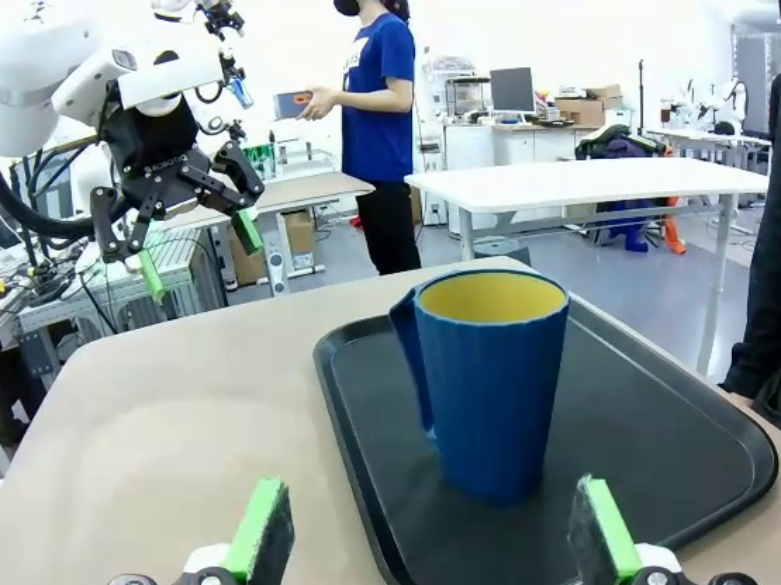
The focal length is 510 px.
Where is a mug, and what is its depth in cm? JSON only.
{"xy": [487, 381], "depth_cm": 25.0}
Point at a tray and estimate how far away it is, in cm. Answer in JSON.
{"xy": [681, 466], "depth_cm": 29.5}
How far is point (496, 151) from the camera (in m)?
3.62
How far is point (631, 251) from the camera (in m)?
3.46
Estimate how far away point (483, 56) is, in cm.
417.0
